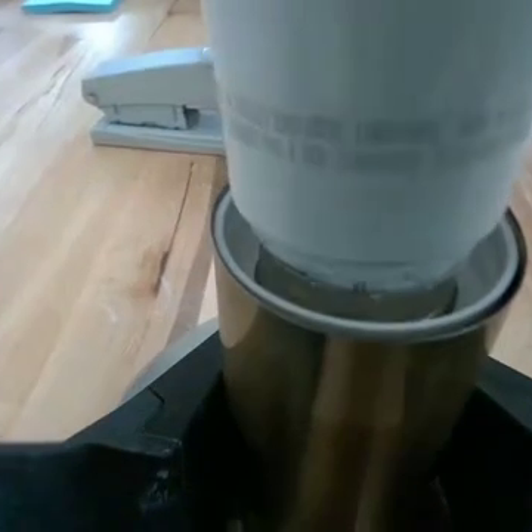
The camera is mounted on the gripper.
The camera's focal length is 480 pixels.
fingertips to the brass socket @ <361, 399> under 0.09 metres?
Yes

